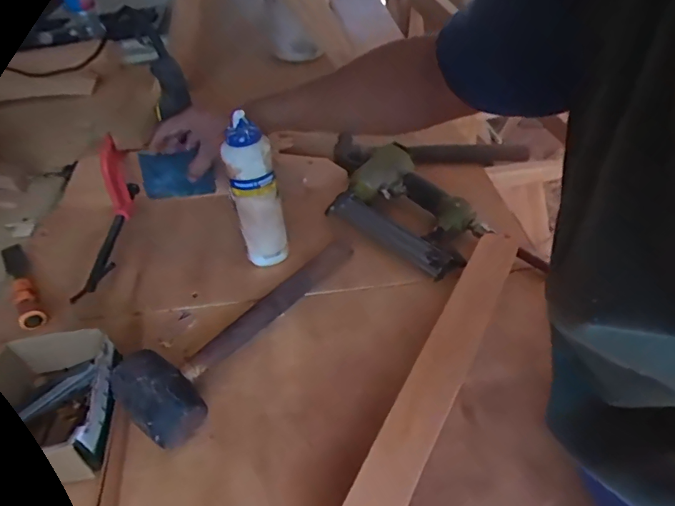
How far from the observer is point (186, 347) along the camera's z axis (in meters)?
0.538

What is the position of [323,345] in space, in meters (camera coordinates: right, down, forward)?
(-0.017, 0.108, 0.531)

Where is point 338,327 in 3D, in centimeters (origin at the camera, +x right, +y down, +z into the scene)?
(0.2, 9.0, 54.5)

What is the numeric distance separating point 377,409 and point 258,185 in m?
0.286

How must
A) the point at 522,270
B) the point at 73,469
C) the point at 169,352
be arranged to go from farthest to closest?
the point at 522,270 → the point at 169,352 → the point at 73,469

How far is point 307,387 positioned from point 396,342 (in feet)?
0.377

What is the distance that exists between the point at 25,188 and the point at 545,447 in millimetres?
813

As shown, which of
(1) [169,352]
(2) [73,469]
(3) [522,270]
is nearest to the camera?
(2) [73,469]

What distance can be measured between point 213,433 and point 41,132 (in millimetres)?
730

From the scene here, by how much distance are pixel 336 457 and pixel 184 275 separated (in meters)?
0.310

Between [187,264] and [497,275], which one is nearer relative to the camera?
[497,275]

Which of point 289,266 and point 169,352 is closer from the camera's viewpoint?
point 169,352

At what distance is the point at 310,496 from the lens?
0.421 metres

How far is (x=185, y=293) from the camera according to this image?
594mm

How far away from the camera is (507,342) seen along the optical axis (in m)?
0.516

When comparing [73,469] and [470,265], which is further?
[470,265]

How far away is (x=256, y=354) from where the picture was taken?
509 millimetres

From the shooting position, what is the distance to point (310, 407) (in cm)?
48.4

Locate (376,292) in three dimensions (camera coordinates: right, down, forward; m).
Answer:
(0.050, 0.051, 0.574)

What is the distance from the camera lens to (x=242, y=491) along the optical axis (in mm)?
421

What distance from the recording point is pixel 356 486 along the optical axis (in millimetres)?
385

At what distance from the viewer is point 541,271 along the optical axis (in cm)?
58.4

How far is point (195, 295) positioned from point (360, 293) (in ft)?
0.713
